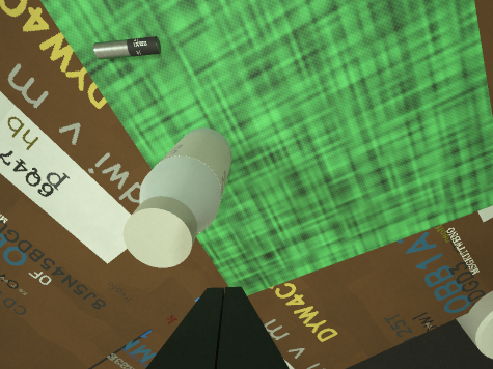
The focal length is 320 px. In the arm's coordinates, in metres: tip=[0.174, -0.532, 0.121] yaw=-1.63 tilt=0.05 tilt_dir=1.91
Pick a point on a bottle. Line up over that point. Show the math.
Bottle: pixel (179, 199)
Where the gripper would land: (244, 166)
Error right in the picture ~ -0.024 m
Error up in the picture ~ 0.023 m (measured in the arm's xy plane; from this camera angle, the point appears below the landing spot)
Picture right, in the arm's axes = (cos(yaw), sin(yaw)) = (cos(-1.63), sin(-1.63)) = (-0.059, -0.998)
Picture up, in the arm's axes = (-sin(yaw), cos(yaw)) = (0.998, -0.059)
Move = error right * picture right + error up * picture up = -0.024 * (-0.059, -0.998) + 0.023 * (0.998, -0.059) = (0.024, 0.023) m
New position = tip + move = (0.174, -0.532) + (0.024, 0.023) = (0.198, -0.509) m
Length of the move = sqrt(0.024**2 + 0.023**2) = 0.033 m
Lined up to begin with (within 0.02 m)? 0.033 >= 0.02, so no
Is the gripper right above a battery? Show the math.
Battery: pixel (127, 48)
Where the gripper would land: (244, 166)
Error right in the picture ~ -0.075 m
Error up in the picture ~ 0.090 m
Picture right, in the arm's axes = (cos(yaw), sin(yaw)) = (cos(-1.63), sin(-1.63)) = (-0.059, -0.998)
Picture up, in the arm's axes = (-sin(yaw), cos(yaw)) = (0.998, -0.059)
Move = error right * picture right + error up * picture up = -0.075 * (-0.059, -0.998) + 0.090 * (0.998, -0.059) = (0.094, 0.070) m
New position = tip + move = (0.174, -0.532) + (0.094, 0.070) = (0.268, -0.462) m
Length of the move = sqrt(0.094**2 + 0.070**2) = 0.117 m
Lined up (within 0.02 m)? 0.117 >= 0.02, so no
